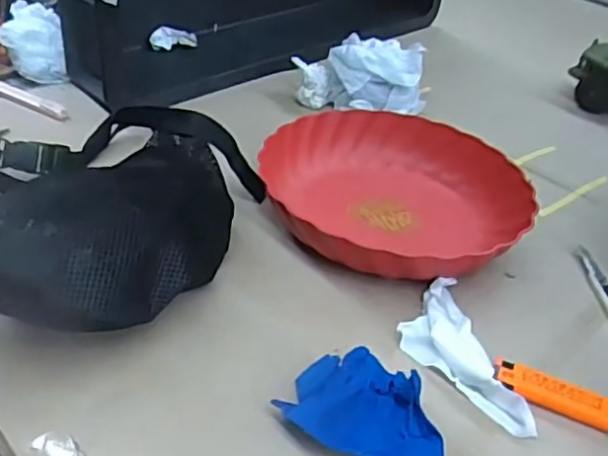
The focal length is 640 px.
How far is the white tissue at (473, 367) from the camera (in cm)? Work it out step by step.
Endpoints: (437, 277), (530, 438)
Actual size ≈ 13.5 cm
Apparent size = √((530 - 437)² + (438 - 277)²) = 186 px
Depth = focal length · actual size / apparent size = 640 · 13.5 / 186 = 46.5 cm
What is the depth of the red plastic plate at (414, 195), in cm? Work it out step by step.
Endpoints: (259, 170), (538, 212)
Actual size ≈ 26.6 cm
Apparent size = √((538 - 259)² + (212 - 170)²) = 282 px
Depth = focal length · actual size / apparent size = 640 · 26.6 / 282 = 60.4 cm
